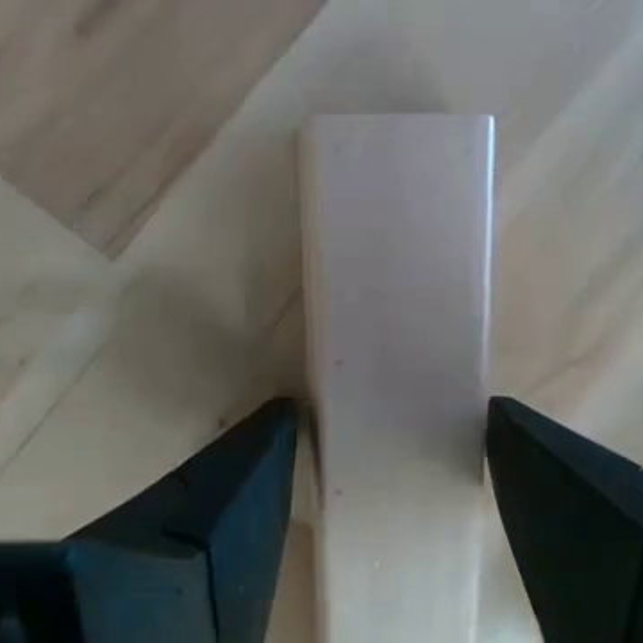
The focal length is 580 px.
Prompt: Give the straight-line distance between the pale wood block seen at column 395, row 168 and the tool tip.
Response: Approximately 0.048 m

